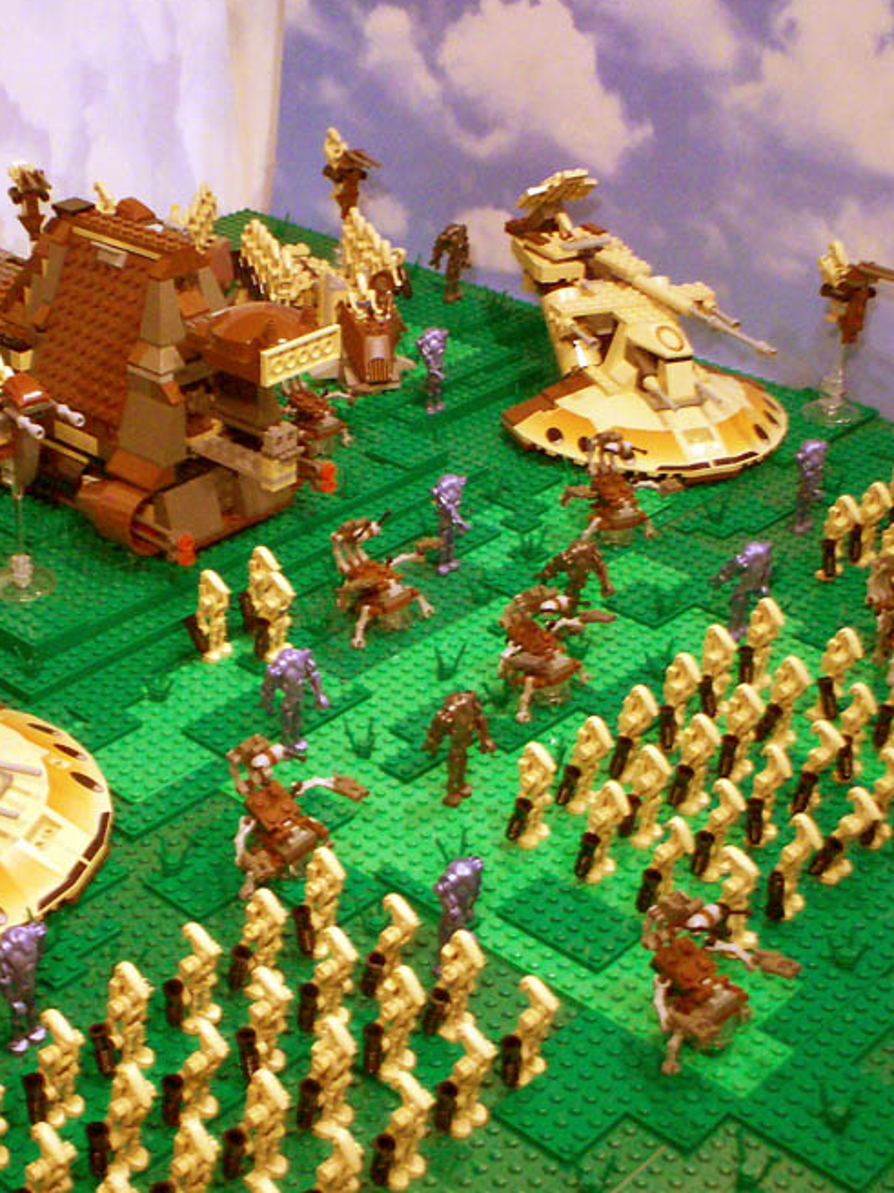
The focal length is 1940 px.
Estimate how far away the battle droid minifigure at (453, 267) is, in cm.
127.3
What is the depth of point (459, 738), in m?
0.781
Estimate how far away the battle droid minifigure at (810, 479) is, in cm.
99.5
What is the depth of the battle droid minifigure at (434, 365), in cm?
111.7
